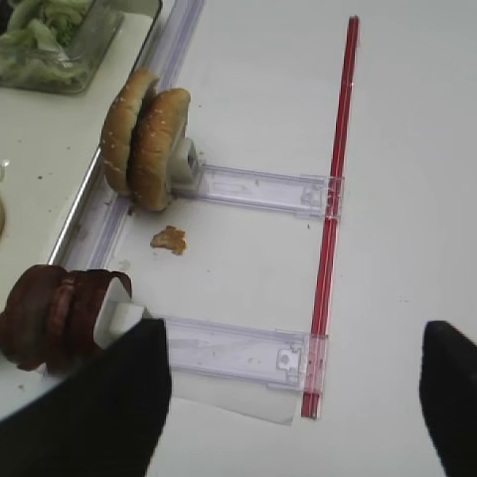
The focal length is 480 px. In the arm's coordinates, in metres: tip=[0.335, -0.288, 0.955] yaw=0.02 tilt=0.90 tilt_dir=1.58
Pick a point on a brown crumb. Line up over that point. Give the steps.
Brown crumb: at (170, 238)
Spot straight below the gripper: (287, 444)
Offset right in the picture ≈ -0.089 m
Offset up in the picture ≈ 0.141 m
Picture right, in the arm's axes = (cos(yaw), sin(yaw)) = (cos(0.02), sin(0.02)) = (1.000, 0.020)
Picture up, in the arm's axes = (-sin(yaw), cos(yaw)) = (-0.020, 1.000)
Move = offset right × picture right + offset up × picture up = -0.089 × (1.000, 0.020) + 0.141 × (-0.020, 1.000) = (-0.092, 0.139) m
Goal = tip + move = (0.335, -0.288) + (-0.092, 0.139) = (0.243, -0.149) m
Distance to move = √((-0.092)² + 0.139²) = 0.167 m
Lined up to begin with (within 0.02 m)? 0.167 ≥ 0.02, so no
